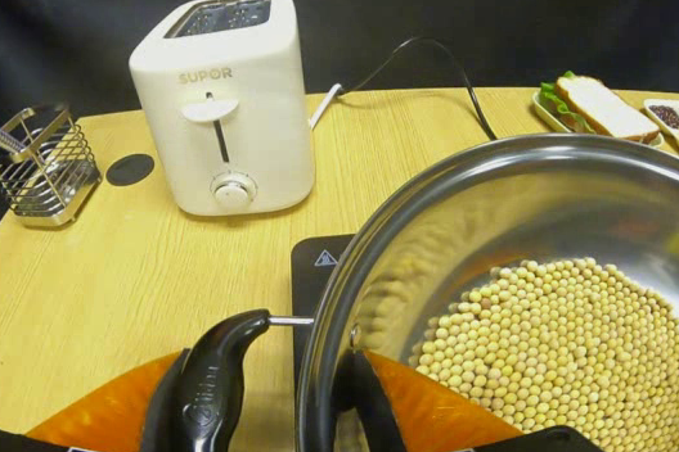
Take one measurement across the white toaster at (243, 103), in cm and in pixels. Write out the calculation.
Physical size: about 10.5 cm
Edge pixels: (145, 116), (305, 95)
Apparent size = sqrt((305 - 145)^2 + (116 - 95)^2) = 161 px
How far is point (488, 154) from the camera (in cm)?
16.7
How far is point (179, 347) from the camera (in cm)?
21.9
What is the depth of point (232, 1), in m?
0.334
